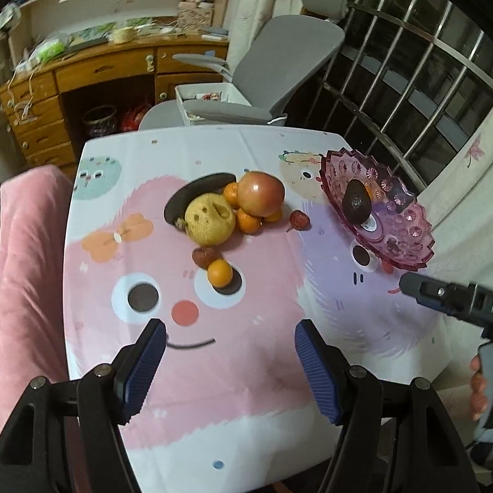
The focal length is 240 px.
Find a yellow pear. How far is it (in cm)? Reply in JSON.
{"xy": [210, 220], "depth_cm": 28.6}
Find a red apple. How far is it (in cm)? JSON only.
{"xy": [262, 193], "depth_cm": 29.6}
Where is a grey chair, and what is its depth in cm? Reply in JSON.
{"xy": [268, 78], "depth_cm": 60.6}
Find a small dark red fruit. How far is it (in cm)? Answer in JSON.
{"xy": [204, 256], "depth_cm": 30.3}
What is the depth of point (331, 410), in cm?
6.6
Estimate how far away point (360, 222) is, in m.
0.376
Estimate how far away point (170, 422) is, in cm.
22.9
